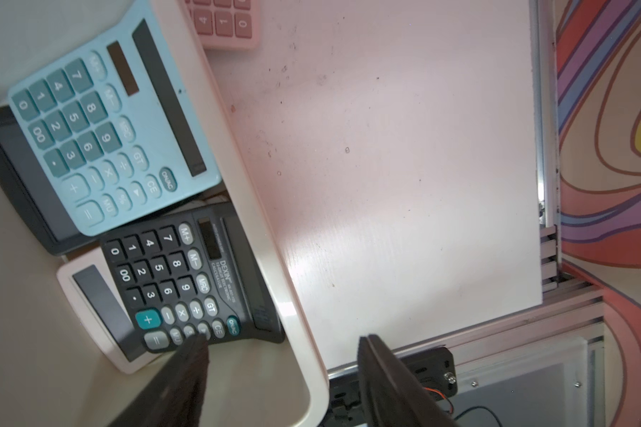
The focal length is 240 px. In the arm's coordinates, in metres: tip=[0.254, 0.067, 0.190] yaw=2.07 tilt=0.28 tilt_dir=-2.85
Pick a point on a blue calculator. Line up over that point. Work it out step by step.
Blue calculator: pixel (105, 114)
Going straight down, the gripper lands at: (285, 300)
Gap right in the image ~ -0.129 m
Gap up in the image ~ 0.100 m
Image right, in the arm's axes = (cos(yaw), sin(yaw)) = (cos(2.07), sin(2.07)) = (-0.479, 0.878)
Image up, in the arm's axes = (-sin(yaw), cos(yaw)) = (-0.878, -0.479)
Move = gap right * image right + gap up * image up = -0.129 * (-0.479, 0.878) + 0.100 * (-0.878, -0.479) = (-0.026, -0.161) m
Target = tip + move = (0.254, 0.067) + (-0.026, -0.161) = (0.228, -0.094) m
Length of the move = sqrt((-0.026)**2 + (-0.161)**2) = 0.163 m
Lined up already (within 0.02 m)? 0.163 >= 0.02, so no
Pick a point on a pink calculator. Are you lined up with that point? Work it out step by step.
Pink calculator: pixel (226, 20)
Going straight down, the gripper lands at: (285, 300)
Gap right in the image ~ -0.048 m
Gap up in the image ~ 0.184 m
Image right, in the arm's axes = (cos(yaw), sin(yaw)) = (cos(2.07), sin(2.07)) = (-0.479, 0.878)
Image up, in the arm's axes = (-sin(yaw), cos(yaw)) = (-0.878, -0.479)
Move = gap right * image right + gap up * image up = -0.048 * (-0.479, 0.878) + 0.184 * (-0.878, -0.479) = (-0.139, -0.130) m
Target = tip + move = (0.254, 0.067) + (-0.139, -0.130) = (0.115, -0.063) m
Length of the move = sqrt((-0.139)**2 + (-0.130)**2) = 0.190 m
Lined up (within 0.02 m)? 0.190 >= 0.02, so no
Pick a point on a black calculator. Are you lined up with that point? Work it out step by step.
Black calculator: pixel (188, 279)
Going straight down, the gripper lands at: (285, 300)
Gap right in the image ~ -0.079 m
Gap up in the image ~ -0.023 m (measured parallel to the ground, though from here the point appears above the landing spot)
Image right, in the arm's axes = (cos(yaw), sin(yaw)) = (cos(2.07), sin(2.07)) = (-0.479, 0.878)
Image up, in the arm's axes = (-sin(yaw), cos(yaw)) = (-0.878, -0.479)
Move = gap right * image right + gap up * image up = -0.079 * (-0.479, 0.878) + (-0.023) * (-0.878, -0.479) = (0.058, -0.058) m
Target = tip + move = (0.254, 0.067) + (0.058, -0.058) = (0.312, 0.009) m
Length of the move = sqrt(0.058**2 + (-0.058)**2) = 0.082 m
Lined up (within 0.02 m)? 0.082 >= 0.02, so no
